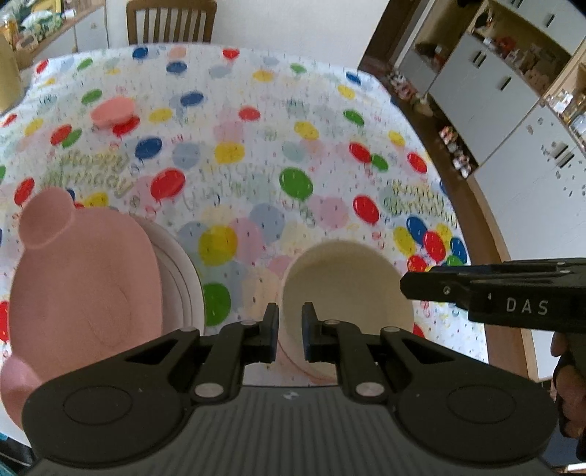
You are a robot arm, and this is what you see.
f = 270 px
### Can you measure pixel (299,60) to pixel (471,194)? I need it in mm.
My estimate is 1902 millimetres.

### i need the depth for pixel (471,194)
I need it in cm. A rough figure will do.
About 181 centimetres from the camera.

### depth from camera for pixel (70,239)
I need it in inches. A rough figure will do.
Its depth is about 8 inches.

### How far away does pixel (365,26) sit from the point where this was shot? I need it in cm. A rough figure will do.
Approximately 98 centimetres.

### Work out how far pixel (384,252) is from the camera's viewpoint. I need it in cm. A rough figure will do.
It's roughly 35 centimetres from the lens.

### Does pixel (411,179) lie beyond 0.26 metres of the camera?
yes

